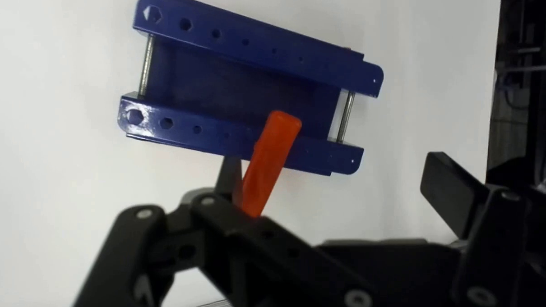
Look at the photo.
The range from the camera to the spot at x=376, y=78 is 11 in.
The z-distance from the camera to the spot at x=292, y=215 is 15 in.
Looking through the camera, the spot at x=238, y=94 is about 12 in away.
The spot at x=92, y=200 is at a depth of 12 in.
A string stretched from the spot at x=238, y=94 to the spot at x=376, y=78 would measure 5 in.
Relative to the camera, the spot at x=97, y=294 sits at a depth of 3 in.
